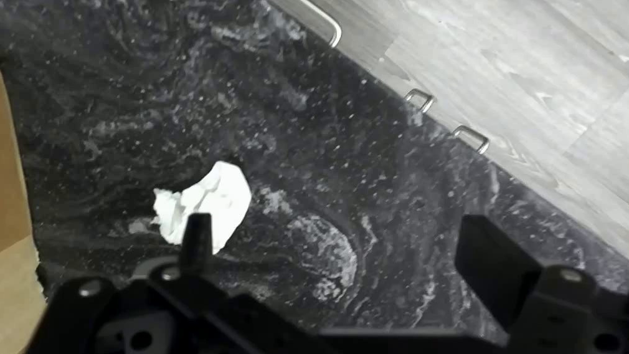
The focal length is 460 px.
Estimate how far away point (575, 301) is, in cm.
10.2
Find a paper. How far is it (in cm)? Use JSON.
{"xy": [216, 197], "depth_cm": 27.3}
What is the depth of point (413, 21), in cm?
109.2
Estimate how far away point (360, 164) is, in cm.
28.7
